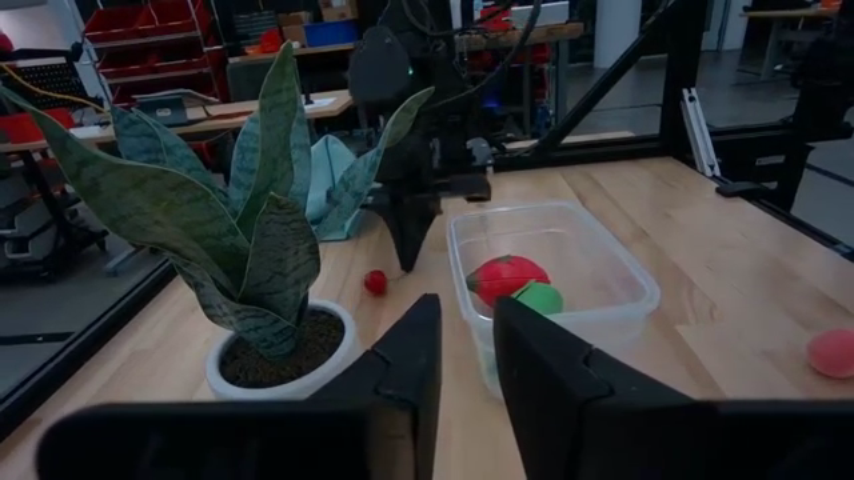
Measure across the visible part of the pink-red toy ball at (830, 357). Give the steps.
Real size ≈ 3.1 cm
Opposite edges: (830, 331), (830, 376)
Size in the image = 376 − 331 = 45 px
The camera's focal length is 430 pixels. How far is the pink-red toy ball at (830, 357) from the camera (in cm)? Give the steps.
Distance from the camera = focal length × real size / size in the image = 430 × 3.1 / 45 = 29.6 cm
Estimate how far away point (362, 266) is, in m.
0.51
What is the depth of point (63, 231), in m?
2.39
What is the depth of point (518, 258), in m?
0.39
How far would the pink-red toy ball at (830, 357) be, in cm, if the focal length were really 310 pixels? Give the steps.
Distance from the camera = focal length × real size / size in the image = 310 × 3.1 / 45 = 21.4 cm
